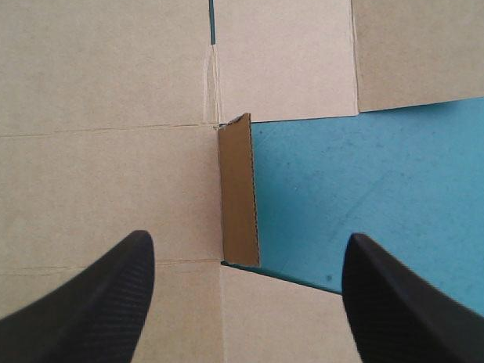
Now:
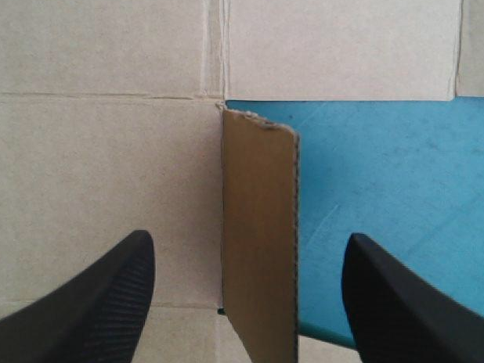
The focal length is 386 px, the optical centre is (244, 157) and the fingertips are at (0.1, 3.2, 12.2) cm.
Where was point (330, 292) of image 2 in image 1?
[296, 249]
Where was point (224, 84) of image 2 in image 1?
[218, 115]
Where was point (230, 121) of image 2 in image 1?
[222, 132]
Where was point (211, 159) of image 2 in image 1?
[212, 160]
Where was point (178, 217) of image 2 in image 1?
[192, 201]
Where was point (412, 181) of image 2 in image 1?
[341, 167]
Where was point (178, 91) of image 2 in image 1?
[190, 120]
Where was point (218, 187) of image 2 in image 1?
[217, 178]
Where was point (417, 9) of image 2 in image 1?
[329, 64]
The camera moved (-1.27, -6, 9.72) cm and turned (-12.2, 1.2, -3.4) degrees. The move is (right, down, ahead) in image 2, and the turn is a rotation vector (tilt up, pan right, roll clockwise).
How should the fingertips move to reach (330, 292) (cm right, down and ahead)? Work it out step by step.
Same point in image 1: (296, 249)
Lens distortion: small
Corrected for the turn = (296, 249) rotated by (12.2, -1.2, 3.4) degrees = (283, 168)
Disparity in y = 168 - 292 = -124 px
Pixels from centre = 168 - 157 = 11 px
Depth = (focal length * move down - pixels from centre * move ahead) / disparity = (386 * (-6) - 11 * 9.72) / (-124) = (-2316 - 106.92) / (-124) = -2422.92 / (-124) = 19.5 cm
Right of the camera = (x - centre x) * depth / focal length = (330 - 244) * 19.5 / 386 = 4.3 cm
Down from the camera = (y - centre y) * depth / focal length = (292 - 157) * 19.5 / 386 = 6.8 cm
From the fingertips = (right, down, depth) - fingertips = (4.3, 6.8, 19.5) - (0.1, 3.2, 12.2) = (4.2, 3.6, 7.3) cm
Between the fingers? no
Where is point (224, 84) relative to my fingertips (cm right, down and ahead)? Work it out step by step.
Same point in image 1: (218, 115)
Lens distortion: small
Corrected for the turn = (218, 115) rotated by (12.2, -1.2, 3.4) degrees = (214, 27)
Disparity in y = 27 - 84 = -57 px
Pixels from centre = 27 - 157 = -130 px
Depth = (focal length * move down - pixels from centre * move ahead) / disparity = (386 * (-6) - (-130) * 9.72) / (-57) = (-2316 - (-1263.6)) / (-57) = -1052.4 / (-57) = 18.5 cm
Right of the camera = (x - centre x) * depth / focal length = (224 - 244) * 18.5 / 386 = -1.0 cm
Down from the camera = (y - centre y) * depth / focal length = (84 - 157) * 18.5 / 386 = -3.5 cm
From the fingertips = (right, down, depth) - fingertips = (-1.0, -3.5, 18.5) - (0.1, 3.2, 12.2) = (-1.1, -6.7, 6.3) cm
Between the fingers? no
